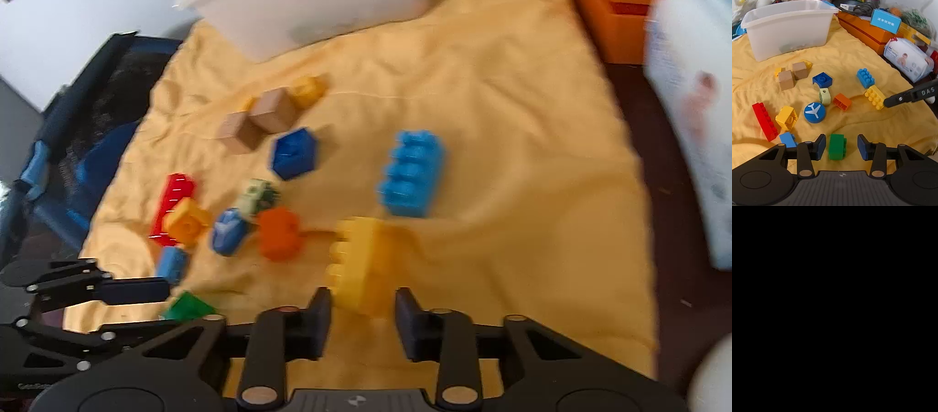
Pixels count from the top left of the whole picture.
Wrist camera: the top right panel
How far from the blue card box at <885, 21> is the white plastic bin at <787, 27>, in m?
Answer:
0.301 m.
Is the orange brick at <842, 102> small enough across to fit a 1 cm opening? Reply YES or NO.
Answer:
NO.
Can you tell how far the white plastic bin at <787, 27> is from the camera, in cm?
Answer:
24.1 cm.
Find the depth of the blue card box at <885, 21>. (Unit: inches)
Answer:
12.0 in.
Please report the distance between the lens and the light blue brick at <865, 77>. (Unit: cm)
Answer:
26.6 cm.
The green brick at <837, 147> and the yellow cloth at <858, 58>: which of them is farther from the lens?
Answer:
The yellow cloth.
